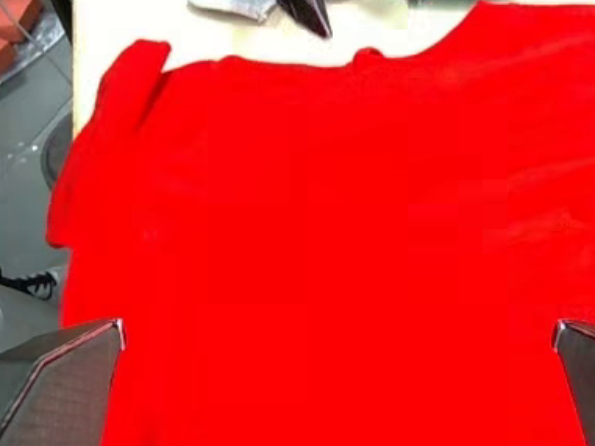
Operator: How far is the spot at pixel 295,94 from me, looking through this camera in centimeters?
Robot: 32.1 centimetres
Operator: What's the distance from my viewpoint to the spot at pixel 537,259 in centimeters?
Robot: 24.9 centimetres
Operator: Please tell me the depth of the spot at pixel 395,332 as seen from the camera. (Unit: centimeters)
Robot: 23.5 centimetres
Operator: Does the camera see the spot at pixel 467,311 at a greater distance than the spot at pixel 295,119? Reply YES or NO.
Robot: NO
Operator: Guess how far the spot at pixel 591,5 is from the lens. (Unit: centimeters)
Robot: 34.9 centimetres
Operator: How far away does the spot at pixel 171,53 sit from the point where this was shot in centimeters?
Robot: 36.1 centimetres
